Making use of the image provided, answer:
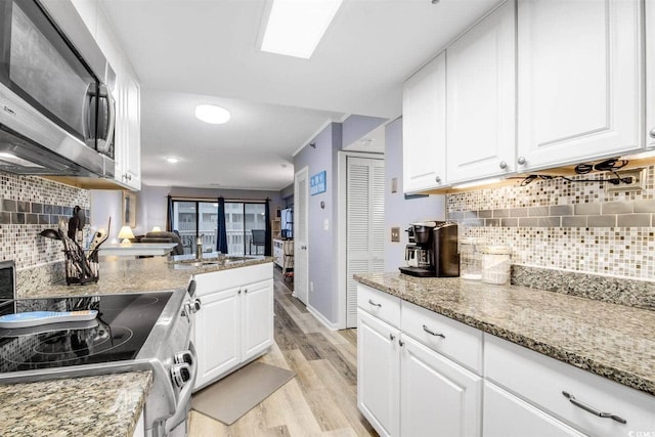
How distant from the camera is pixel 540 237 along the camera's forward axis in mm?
1554

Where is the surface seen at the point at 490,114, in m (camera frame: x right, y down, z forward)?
(0.69, -0.44, 1.40)

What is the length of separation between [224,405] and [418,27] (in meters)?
2.40

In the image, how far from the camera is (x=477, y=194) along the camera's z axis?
1948 millimetres

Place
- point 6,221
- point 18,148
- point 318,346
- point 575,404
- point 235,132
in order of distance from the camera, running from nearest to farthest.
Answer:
1. point 575,404
2. point 18,148
3. point 6,221
4. point 318,346
5. point 235,132

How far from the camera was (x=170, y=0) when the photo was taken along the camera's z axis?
4.38 feet

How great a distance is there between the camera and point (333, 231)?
3.69 metres

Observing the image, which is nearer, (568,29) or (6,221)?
(568,29)

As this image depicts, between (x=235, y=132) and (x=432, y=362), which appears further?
(x=235, y=132)

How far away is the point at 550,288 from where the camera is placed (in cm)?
148

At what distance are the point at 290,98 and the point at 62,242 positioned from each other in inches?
60.5

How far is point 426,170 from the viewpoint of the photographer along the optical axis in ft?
5.92

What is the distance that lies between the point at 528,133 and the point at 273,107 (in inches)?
101

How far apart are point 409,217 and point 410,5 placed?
63.4 inches

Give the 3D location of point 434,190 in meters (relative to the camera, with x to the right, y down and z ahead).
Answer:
(0.62, -0.16, 1.92)

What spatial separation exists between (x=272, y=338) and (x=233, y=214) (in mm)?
7972

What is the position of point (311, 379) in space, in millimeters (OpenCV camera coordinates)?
(-119, 1209, 2500)

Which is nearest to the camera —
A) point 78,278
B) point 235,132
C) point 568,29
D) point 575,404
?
point 575,404

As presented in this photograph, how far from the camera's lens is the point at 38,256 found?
1576 millimetres

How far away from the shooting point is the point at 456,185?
166 cm

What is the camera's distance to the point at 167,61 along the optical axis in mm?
1791

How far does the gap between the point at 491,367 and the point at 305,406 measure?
148cm

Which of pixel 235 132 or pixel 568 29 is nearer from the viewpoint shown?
pixel 568 29
